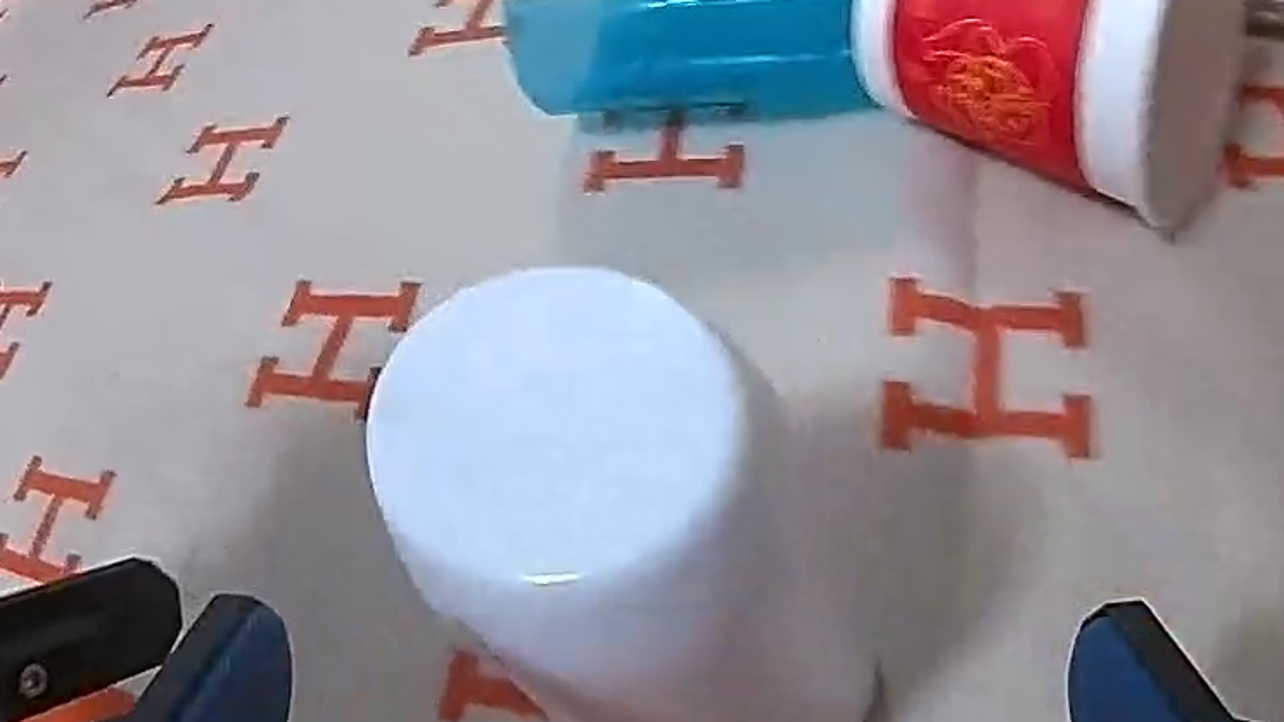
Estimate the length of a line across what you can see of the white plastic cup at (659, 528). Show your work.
Real size ≈ 4.8 cm
Opposite edges: (442, 618), (790, 475)
Size in pixels = √((790 - 442)² + (618 - 475)²) = 376 px
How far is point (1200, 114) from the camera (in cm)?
22.0
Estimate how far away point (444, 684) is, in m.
0.214
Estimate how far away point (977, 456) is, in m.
0.213
